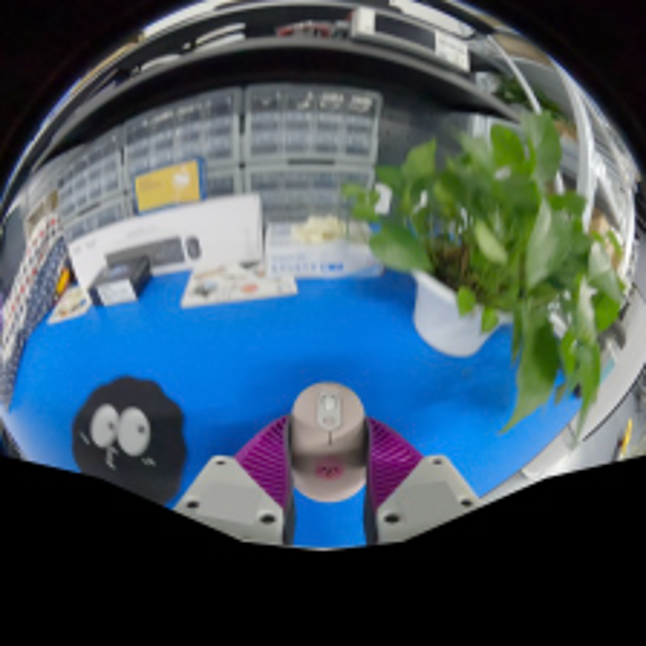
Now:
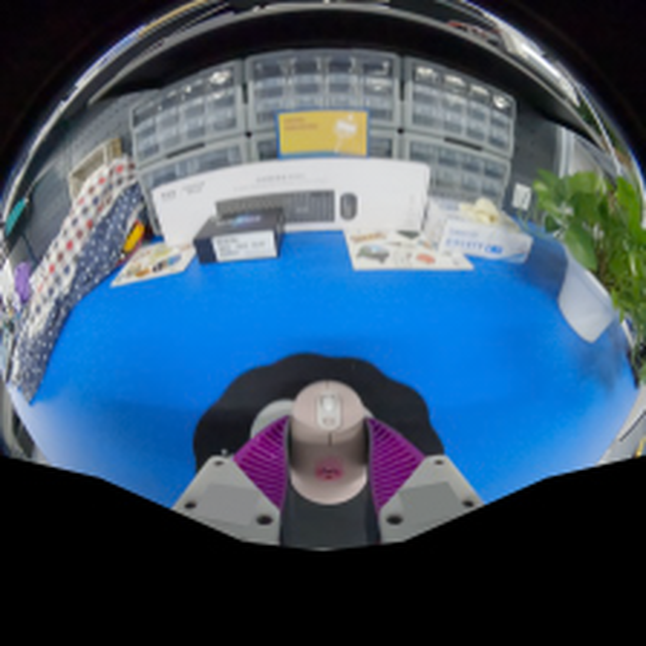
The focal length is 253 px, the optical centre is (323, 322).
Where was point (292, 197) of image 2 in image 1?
[152, 246]
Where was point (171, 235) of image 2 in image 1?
[82, 281]
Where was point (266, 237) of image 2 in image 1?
[127, 285]
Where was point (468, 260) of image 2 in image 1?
[295, 284]
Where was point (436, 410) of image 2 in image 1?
[191, 423]
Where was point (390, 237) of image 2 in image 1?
[229, 270]
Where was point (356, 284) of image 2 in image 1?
[176, 319]
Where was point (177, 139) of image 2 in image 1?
[84, 200]
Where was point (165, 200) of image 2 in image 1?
[76, 254]
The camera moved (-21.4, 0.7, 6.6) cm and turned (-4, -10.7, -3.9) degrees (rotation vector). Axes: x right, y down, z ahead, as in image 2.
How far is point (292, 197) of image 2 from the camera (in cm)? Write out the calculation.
Same point in image 1: (152, 246)
Lens distortion: too large to triangulate
Depth ≈ 40.8 cm
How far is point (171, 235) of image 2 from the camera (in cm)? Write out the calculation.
Same point in image 1: (82, 281)
Lens distortion: too large to triangulate
Depth ≈ 44.5 cm
